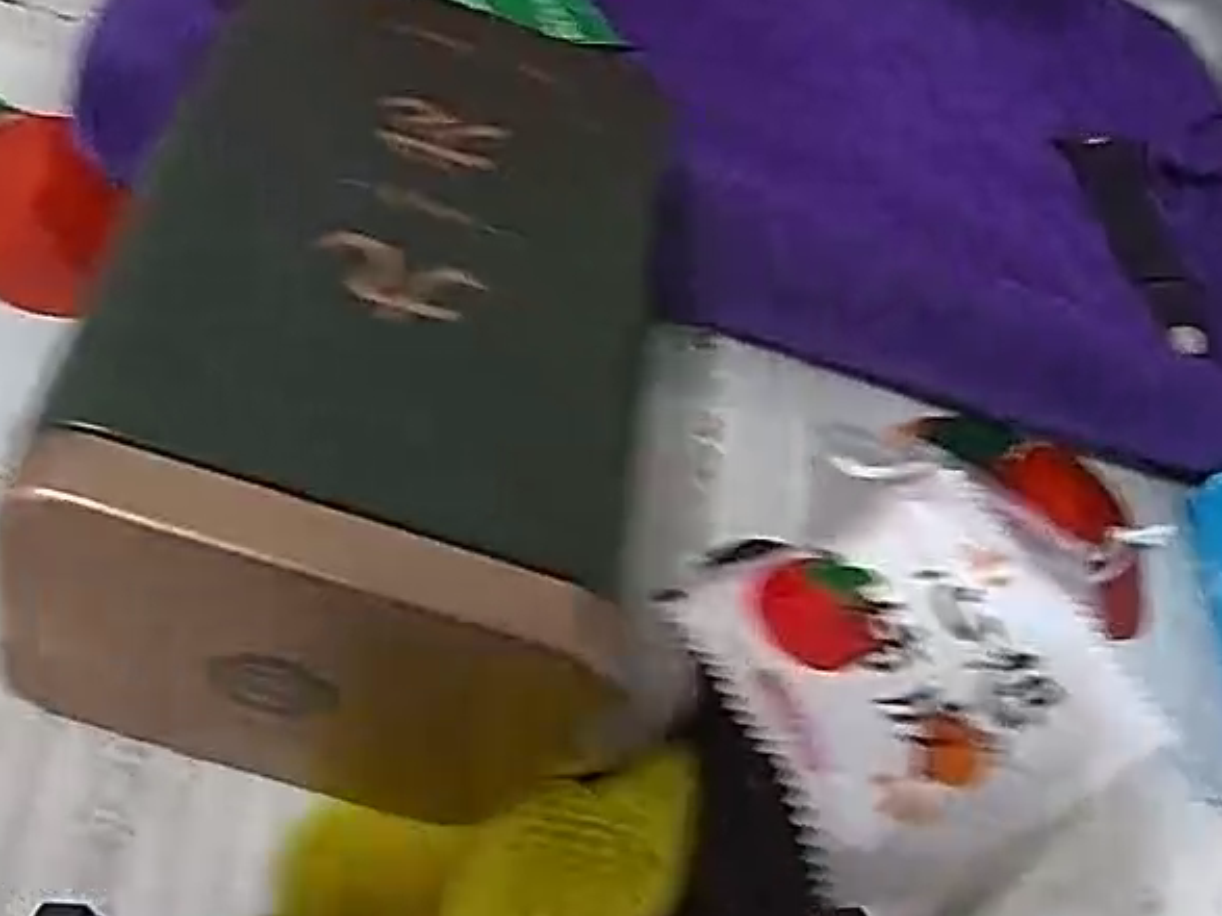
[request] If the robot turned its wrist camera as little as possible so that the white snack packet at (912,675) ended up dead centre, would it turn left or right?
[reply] Right
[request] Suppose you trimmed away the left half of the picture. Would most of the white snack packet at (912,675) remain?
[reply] Yes
